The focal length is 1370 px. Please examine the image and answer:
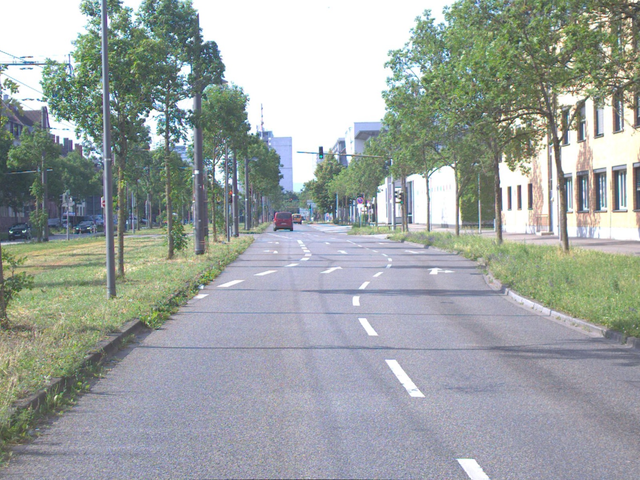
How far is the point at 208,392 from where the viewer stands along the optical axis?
1210 centimetres

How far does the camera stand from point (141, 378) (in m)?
12.9

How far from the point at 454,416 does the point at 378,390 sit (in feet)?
4.99

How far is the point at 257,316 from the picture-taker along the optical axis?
20926 millimetres

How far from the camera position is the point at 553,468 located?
344 inches

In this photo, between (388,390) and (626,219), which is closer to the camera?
(388,390)

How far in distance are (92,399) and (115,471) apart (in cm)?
316

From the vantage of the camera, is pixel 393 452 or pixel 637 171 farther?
pixel 637 171

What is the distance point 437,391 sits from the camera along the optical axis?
1234cm

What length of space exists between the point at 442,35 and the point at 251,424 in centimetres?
4428

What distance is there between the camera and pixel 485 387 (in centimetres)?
1267

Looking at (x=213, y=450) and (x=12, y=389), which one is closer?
(x=213, y=450)

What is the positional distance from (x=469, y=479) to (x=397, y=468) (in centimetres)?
52

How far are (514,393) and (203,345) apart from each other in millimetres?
5059

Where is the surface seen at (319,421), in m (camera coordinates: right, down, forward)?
(0.00, 1.38, 10.51)

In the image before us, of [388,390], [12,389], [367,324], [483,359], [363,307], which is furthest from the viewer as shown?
[363,307]

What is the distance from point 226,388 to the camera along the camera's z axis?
1242 centimetres

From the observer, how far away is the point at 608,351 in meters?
16.3

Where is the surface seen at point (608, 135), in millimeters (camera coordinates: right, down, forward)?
(13817, -4969, 66040)

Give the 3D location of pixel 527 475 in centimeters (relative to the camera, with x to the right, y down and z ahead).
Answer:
(128, 144, 846)

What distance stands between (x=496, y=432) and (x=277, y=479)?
97.5 inches

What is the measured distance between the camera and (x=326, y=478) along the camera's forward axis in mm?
8149

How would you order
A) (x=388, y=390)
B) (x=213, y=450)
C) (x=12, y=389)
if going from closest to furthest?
(x=213, y=450) < (x=12, y=389) < (x=388, y=390)
